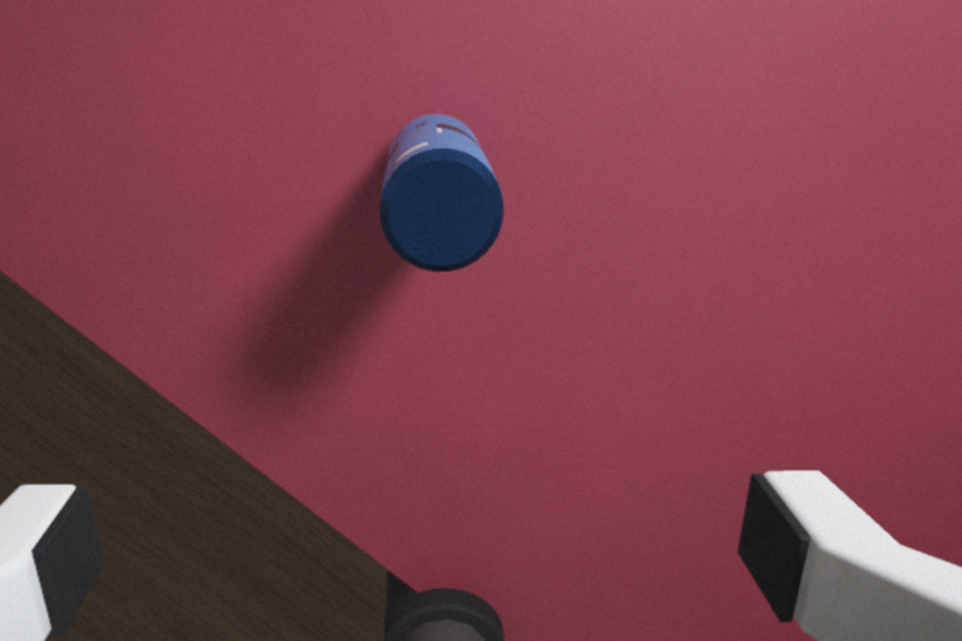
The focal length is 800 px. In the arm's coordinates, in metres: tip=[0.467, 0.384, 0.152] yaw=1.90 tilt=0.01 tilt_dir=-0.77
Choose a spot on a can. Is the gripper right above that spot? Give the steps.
Can: pixel (439, 195)
Going straight down, the gripper lands at: (416, 207)
Gap right in the picture ≈ 0.009 m
Gap up in the picture ≈ 0.005 m
Picture right, in the arm's axes = (cos(yaw), sin(yaw)) = (cos(1.90), sin(1.90)) = (-0.323, 0.946)
Picture up, in the arm's axes = (-sin(yaw), cos(yaw)) = (-0.946, -0.323)
Move = gap right · picture right + gap up · picture up = 0.009 · (-0.323, 0.946) + 0.005 · (-0.946, -0.323) = (-0.008, 0.007) m
Target = tip + move = (0.467, 0.384) + (-0.008, 0.007) = (0.459, 0.391) m
Length of the move = √((-0.008)² + 0.007²) = 0.011 m
Lined up (within 0.02 m)? 0.011 < 0.02, so yes
